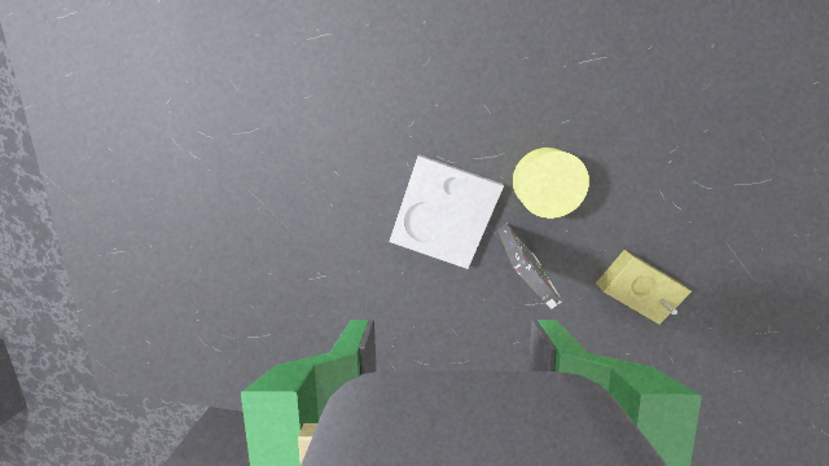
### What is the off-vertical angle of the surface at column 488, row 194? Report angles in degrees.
Approximately 90°.

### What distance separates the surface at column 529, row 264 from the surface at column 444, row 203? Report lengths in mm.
Approximately 97 mm.

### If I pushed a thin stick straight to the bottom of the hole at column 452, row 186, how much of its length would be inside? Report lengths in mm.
Approximately 6 mm.

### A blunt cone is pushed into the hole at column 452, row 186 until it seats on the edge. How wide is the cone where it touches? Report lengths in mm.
Approximately 16 mm.

